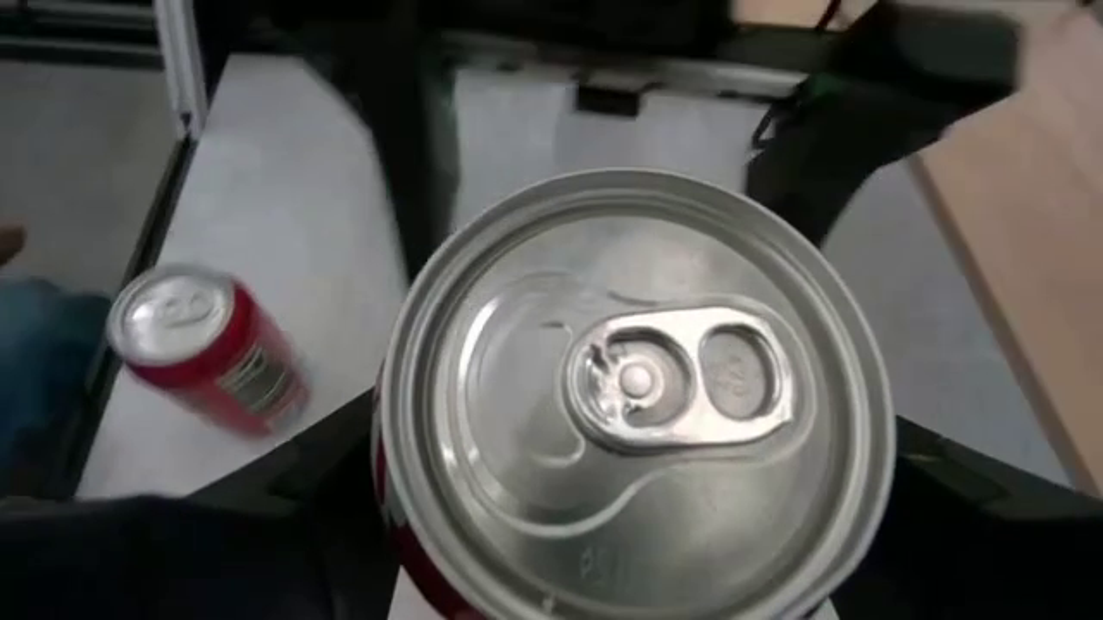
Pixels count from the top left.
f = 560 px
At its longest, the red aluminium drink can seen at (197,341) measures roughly 0.12 m.
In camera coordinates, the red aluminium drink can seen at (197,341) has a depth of 0.27 m.
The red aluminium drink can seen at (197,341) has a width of 0.06 m.
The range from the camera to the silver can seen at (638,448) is 0.06 m.
